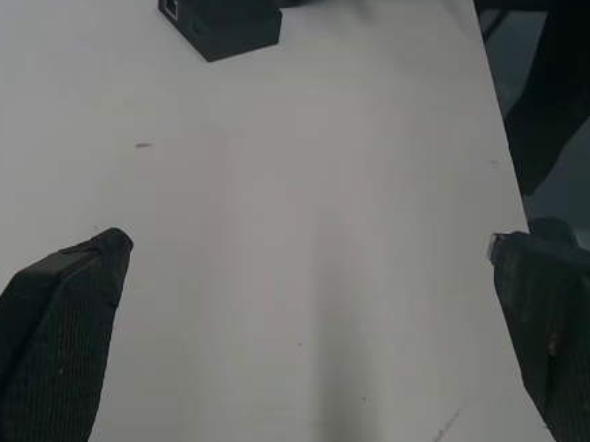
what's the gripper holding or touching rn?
nothing, jaws are open and empty
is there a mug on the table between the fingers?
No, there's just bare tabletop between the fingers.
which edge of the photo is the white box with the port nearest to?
The box with the port is black, not white, and it's nearest the top edge.
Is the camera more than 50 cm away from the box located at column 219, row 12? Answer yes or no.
No
